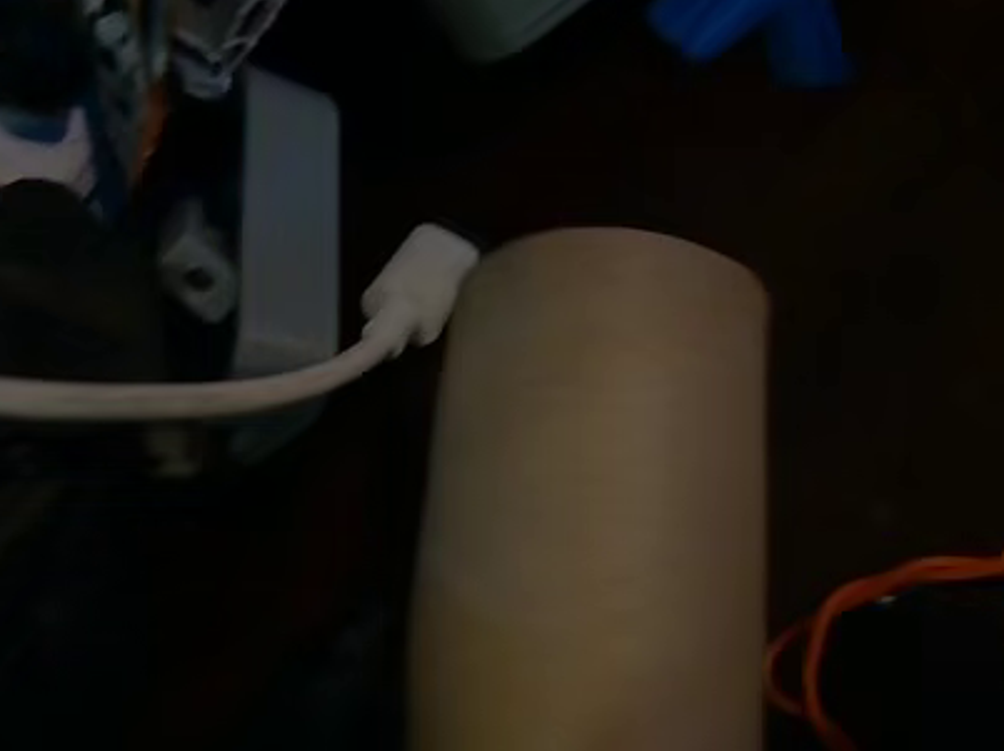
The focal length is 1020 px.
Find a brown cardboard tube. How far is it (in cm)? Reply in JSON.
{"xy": [593, 644], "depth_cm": 8.3}
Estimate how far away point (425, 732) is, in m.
0.089
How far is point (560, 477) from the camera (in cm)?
8.9
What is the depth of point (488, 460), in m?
0.094
